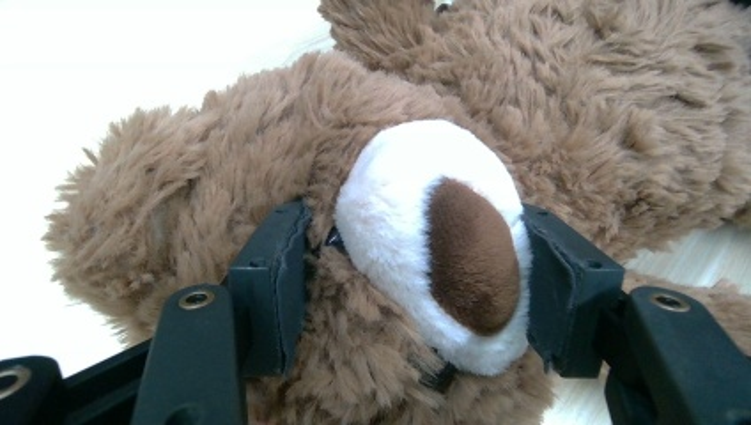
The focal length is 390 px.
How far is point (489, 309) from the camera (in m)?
0.084
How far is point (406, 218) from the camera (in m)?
0.087
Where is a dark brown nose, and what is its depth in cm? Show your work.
Pixel: (470, 257)
Edge pixels: (470, 191), (476, 332)
Apparent size = sqrt((476 - 470)^2 + (332 - 191)^2) = 141 px
Real size: about 3.2 cm
Depth = focal length * real size / apparent size = 390 * 3.2 / 141 = 8.9 cm
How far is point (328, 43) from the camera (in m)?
0.247
